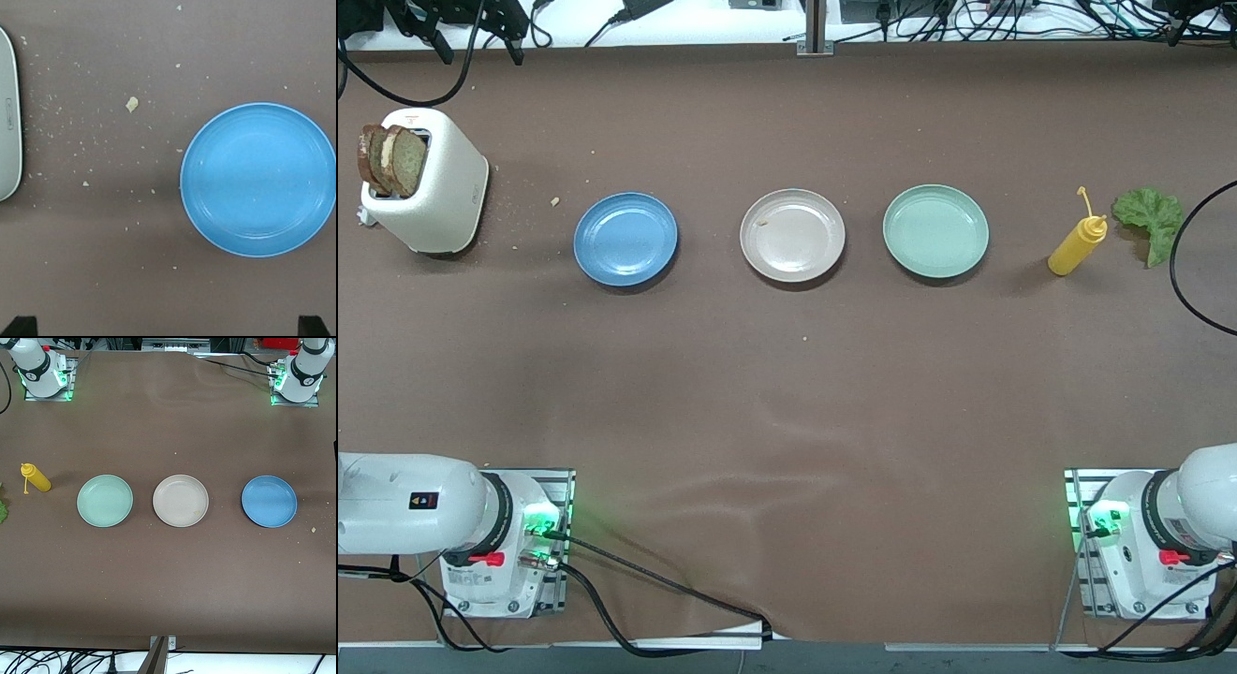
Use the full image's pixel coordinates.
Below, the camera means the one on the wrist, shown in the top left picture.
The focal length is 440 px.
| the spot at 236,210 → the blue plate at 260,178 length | 52 millimeters. |
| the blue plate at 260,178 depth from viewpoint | 565 millimeters. |
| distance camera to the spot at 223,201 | 573 millimeters. |
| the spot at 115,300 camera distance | 619 millimeters. |
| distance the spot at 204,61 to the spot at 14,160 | 265 millimeters. |
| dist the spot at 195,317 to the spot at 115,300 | 113 millimeters. |
